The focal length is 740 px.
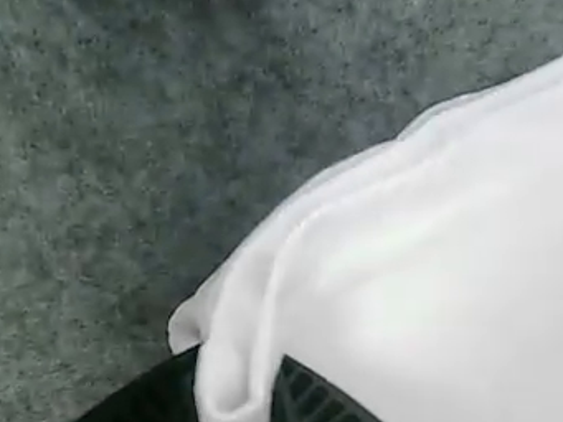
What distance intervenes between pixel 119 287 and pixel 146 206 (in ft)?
0.067

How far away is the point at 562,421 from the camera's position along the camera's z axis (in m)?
0.168

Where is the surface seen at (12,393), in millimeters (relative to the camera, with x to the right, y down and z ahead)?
(-64, 43, 176)

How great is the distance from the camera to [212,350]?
12.6 cm

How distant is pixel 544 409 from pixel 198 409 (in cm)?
8.9

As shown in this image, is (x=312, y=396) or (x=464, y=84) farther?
(x=464, y=84)

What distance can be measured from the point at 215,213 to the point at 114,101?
3.3 cm

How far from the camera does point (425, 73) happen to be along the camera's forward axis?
0.170 meters

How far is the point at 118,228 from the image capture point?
0.562ft

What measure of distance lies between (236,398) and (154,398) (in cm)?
1.6

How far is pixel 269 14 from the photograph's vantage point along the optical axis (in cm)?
16.5

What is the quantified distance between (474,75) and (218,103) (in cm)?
5.8

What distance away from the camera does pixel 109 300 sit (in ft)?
0.572

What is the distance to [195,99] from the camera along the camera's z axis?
0.167m

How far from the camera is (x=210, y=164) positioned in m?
0.170

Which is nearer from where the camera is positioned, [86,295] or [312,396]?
[312,396]

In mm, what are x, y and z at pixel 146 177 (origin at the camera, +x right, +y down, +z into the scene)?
(-31, -8, 170)

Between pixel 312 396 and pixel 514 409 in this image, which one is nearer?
pixel 312 396

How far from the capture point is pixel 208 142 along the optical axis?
0.555 feet

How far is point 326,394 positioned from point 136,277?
70 mm

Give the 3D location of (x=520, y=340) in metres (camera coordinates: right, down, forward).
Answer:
(0.053, 0.029, 0.164)
